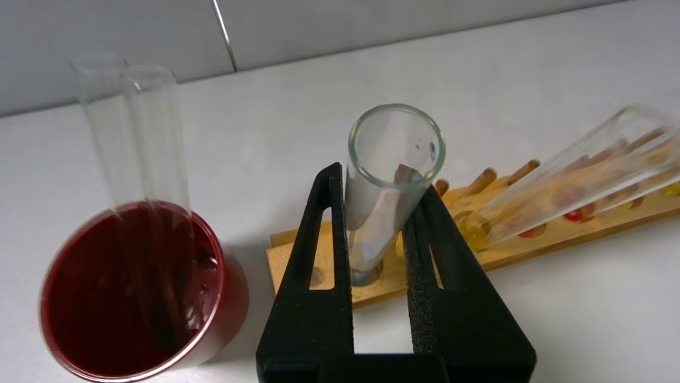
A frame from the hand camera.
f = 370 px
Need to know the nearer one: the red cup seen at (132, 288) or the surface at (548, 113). When the red cup seen at (132, 288) and the surface at (548, 113) are compared by distance to the camera, the closer is the red cup seen at (132, 288).
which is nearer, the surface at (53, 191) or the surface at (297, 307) Weighing the surface at (53, 191) against the surface at (297, 307) for camera distance, the nearer is the surface at (297, 307).
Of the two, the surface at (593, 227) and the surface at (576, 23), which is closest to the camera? Of the surface at (593, 227) and the surface at (576, 23), the camera is closer to the surface at (593, 227).
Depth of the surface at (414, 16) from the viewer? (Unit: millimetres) Measured from the camera, the surface at (414, 16) is 320 millimetres away.
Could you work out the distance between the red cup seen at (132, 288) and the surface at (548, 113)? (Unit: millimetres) Taking depth into account, the red cup seen at (132, 288) and the surface at (548, 113) are 343 millimetres apart.
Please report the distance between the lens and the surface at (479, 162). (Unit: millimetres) The distance between the lens and the surface at (479, 162) is 297 millimetres.
